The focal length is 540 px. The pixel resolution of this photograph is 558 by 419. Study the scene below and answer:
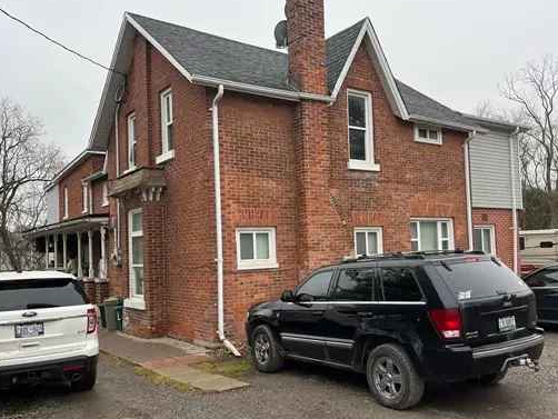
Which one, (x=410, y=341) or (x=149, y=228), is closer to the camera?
(x=410, y=341)

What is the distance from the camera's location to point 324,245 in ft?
37.3

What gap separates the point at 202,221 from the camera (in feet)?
35.2

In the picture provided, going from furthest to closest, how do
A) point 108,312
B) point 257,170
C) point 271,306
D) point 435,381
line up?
point 108,312 → point 257,170 → point 271,306 → point 435,381

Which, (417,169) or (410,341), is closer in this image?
(410,341)

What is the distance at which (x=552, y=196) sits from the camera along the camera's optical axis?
38914mm

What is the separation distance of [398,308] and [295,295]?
216 centimetres

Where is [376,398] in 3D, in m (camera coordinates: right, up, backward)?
(1.17, -2.28, -6.46)

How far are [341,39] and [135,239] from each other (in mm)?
7124

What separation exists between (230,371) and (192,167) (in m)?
4.36

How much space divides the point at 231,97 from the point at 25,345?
19.8 ft

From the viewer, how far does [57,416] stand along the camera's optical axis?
6498 millimetres

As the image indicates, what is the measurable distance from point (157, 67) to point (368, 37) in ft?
16.5

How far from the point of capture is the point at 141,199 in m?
12.5

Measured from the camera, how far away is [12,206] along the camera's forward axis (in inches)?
1694

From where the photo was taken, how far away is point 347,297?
7157 mm

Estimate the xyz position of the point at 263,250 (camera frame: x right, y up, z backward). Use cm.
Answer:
(-30, -84, -1105)

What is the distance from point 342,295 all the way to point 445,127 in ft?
27.9

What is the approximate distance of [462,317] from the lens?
5.77 m

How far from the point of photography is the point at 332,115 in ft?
39.8

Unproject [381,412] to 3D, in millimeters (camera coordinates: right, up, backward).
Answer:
(1178, -2328, -6131)

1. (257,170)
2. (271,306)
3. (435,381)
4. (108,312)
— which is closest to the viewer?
(435,381)

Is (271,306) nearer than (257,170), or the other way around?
(271,306)
